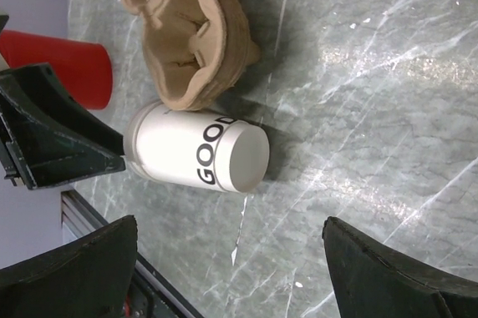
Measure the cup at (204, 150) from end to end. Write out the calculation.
Real size ≈ 14.5 cm
Edges: (124, 135), (267, 162)
Apparent size = sqrt((267 - 124)^2 + (162 - 135)^2) = 146 px
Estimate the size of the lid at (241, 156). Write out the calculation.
Real size ≈ 5.8 cm
Edges: (236, 191), (247, 123)
Apparent size = sqrt((247 - 236)^2 + (191 - 123)^2) = 69 px
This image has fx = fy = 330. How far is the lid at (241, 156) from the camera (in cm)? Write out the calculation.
Depth = focal length * real size / apparent size = 330 * 5.8 / 69 = 27.7 cm
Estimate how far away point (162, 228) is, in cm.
47.2
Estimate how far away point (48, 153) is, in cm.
29.6
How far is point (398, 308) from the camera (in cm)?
7.8
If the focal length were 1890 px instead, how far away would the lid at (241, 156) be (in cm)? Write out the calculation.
Depth = focal length * real size / apparent size = 1890 * 5.8 / 69 = 158.9 cm
